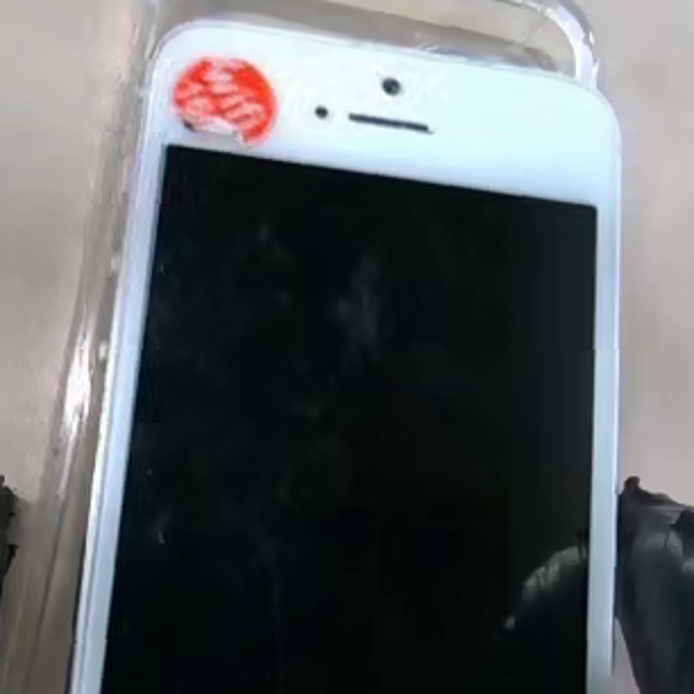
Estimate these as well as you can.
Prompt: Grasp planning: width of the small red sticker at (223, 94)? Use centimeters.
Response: ~1.1 cm.

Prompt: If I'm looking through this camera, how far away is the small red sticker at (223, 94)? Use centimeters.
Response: ~9.8 cm.

